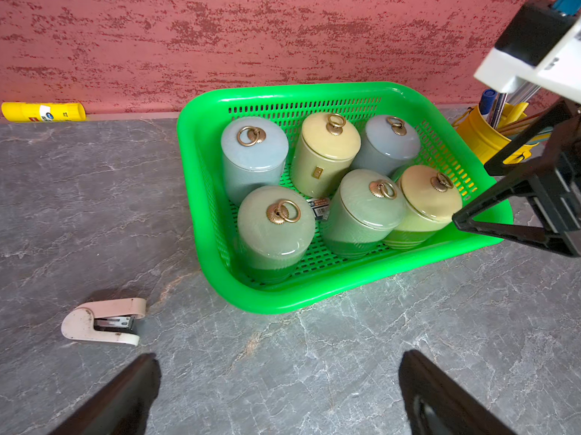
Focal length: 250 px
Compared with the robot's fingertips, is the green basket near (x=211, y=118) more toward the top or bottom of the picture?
top

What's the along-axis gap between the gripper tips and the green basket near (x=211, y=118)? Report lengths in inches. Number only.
11

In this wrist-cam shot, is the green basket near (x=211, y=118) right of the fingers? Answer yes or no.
no

